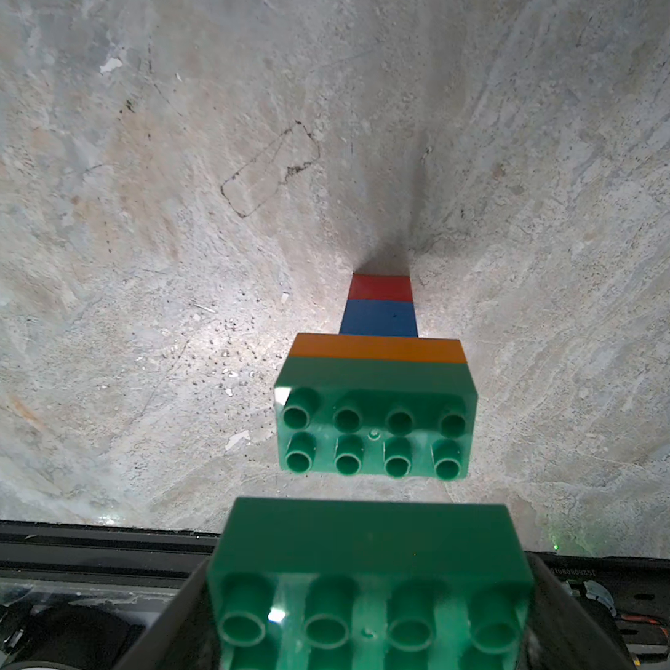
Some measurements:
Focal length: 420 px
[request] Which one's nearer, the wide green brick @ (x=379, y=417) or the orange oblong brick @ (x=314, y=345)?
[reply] the wide green brick
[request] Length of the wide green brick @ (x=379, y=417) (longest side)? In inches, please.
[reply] around 2.4 in
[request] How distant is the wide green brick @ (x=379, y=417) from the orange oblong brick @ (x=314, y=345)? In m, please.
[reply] I get 0.038 m.
